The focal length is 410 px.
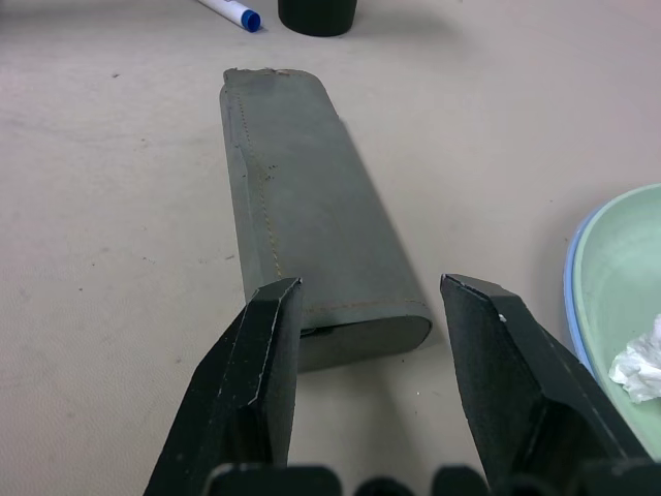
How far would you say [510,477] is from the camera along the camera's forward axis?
0.226 feet

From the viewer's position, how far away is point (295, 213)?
0.151 metres

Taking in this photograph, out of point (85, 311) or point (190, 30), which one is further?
point (190, 30)

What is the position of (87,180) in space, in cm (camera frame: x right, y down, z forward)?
(-11.2, -3.2, 19.0)

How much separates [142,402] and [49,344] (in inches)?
1.60

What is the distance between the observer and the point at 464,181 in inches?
8.44

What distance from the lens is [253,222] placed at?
5.73 inches

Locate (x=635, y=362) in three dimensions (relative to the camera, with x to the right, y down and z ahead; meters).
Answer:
(0.097, 0.036, 0.126)

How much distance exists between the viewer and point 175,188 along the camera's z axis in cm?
19.3

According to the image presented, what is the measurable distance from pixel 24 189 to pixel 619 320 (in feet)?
0.852

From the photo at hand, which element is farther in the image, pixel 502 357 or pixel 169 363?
pixel 169 363

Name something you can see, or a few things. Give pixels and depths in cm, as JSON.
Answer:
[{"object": "light blue plate", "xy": [571, 300], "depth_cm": 13.5}]

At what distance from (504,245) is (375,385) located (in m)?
0.094

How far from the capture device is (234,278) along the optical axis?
16.4 centimetres

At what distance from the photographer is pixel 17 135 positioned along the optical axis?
0.663ft

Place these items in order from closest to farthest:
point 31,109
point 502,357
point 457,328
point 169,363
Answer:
point 502,357
point 457,328
point 169,363
point 31,109

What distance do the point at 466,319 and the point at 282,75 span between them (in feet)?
0.559

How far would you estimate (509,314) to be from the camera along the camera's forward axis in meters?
0.074
